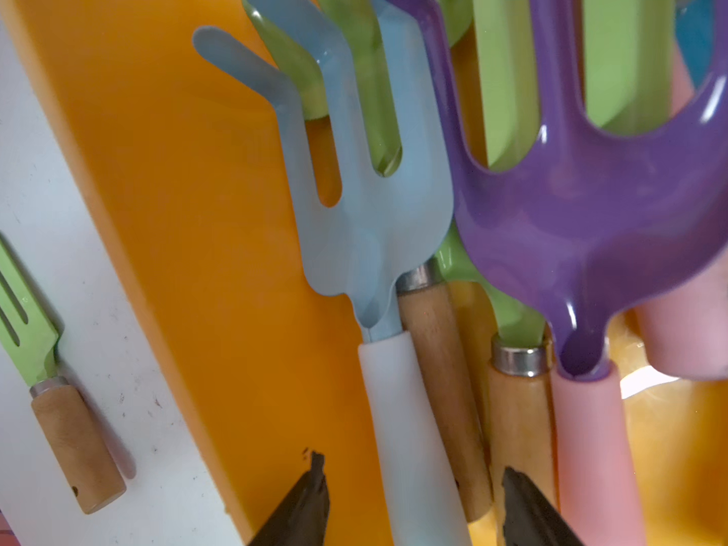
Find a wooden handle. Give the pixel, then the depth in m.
(79, 447), 0.216 m
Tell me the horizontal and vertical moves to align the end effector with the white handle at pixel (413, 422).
Right 0.001 m and up 0.015 m.
